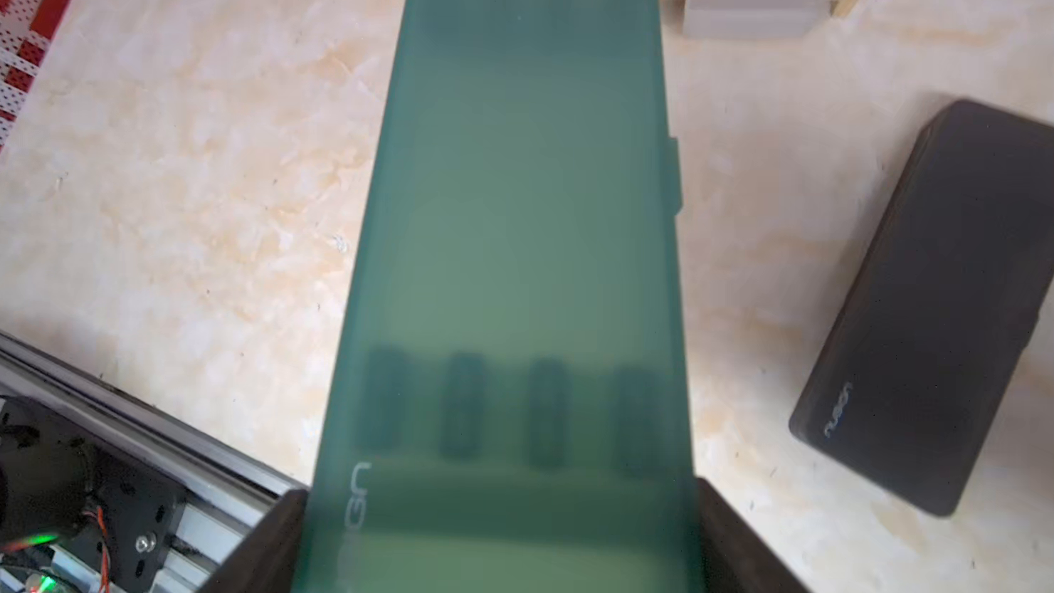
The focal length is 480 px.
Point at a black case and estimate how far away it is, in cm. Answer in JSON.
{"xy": [946, 302], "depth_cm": 24.3}
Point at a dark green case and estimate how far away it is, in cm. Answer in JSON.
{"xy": [525, 198], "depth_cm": 11.0}
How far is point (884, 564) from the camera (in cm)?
24.7
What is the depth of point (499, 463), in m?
0.088
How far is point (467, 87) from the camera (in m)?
0.124
